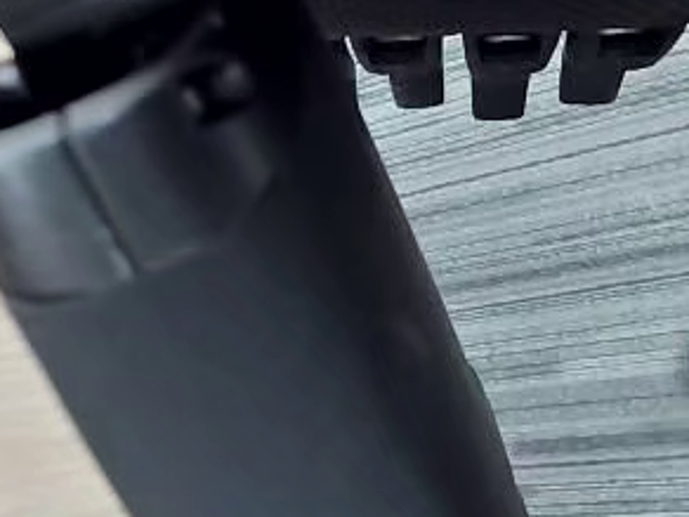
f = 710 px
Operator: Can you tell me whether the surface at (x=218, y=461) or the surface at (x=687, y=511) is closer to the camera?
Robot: The surface at (x=218, y=461).
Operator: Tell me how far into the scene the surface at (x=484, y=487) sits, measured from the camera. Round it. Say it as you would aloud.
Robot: Seven centimetres.
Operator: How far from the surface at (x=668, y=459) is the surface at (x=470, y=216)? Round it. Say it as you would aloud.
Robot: Twenty-six centimetres.
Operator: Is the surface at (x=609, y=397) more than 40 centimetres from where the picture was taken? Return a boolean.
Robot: True
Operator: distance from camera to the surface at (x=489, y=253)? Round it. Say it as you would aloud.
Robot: Sixty-four centimetres.
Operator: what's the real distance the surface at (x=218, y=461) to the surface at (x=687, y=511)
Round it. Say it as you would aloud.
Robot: Fifty-nine centimetres.
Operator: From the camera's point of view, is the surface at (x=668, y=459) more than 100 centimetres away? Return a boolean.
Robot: False
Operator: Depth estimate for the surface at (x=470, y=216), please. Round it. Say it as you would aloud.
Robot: Sixty-five centimetres.
